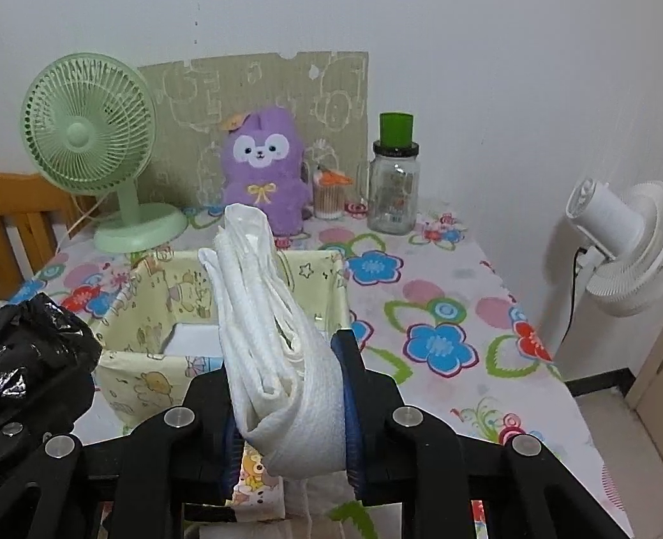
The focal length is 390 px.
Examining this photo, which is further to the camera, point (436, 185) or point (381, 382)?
point (436, 185)

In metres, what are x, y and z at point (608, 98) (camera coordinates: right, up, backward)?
(0.616, 0.351, -0.638)

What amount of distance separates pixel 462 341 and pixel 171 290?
0.32 m

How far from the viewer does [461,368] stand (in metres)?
0.37

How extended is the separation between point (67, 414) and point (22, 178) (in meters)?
0.81

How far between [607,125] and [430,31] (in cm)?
46.1

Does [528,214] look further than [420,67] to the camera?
Yes

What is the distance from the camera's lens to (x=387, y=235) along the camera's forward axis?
0.62 meters

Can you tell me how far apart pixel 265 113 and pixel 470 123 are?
38.0cm

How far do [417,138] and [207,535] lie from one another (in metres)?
0.68

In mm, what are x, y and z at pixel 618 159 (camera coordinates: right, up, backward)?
(676, 236, -711)

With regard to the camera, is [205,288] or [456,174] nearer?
[205,288]

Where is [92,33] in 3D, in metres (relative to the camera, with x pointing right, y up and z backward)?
(-0.434, 0.434, -0.530)

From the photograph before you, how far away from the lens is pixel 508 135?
68.6 cm

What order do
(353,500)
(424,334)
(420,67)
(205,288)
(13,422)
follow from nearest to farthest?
(13,422)
(353,500)
(205,288)
(424,334)
(420,67)

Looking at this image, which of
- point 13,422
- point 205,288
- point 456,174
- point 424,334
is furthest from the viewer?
point 456,174

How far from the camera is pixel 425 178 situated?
726 millimetres

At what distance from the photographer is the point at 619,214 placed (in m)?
0.59

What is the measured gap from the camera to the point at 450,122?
2.207 feet

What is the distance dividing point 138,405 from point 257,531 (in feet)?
0.44

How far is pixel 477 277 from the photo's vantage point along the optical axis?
20.31 inches

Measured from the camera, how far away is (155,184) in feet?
2.30

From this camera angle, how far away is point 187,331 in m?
0.40
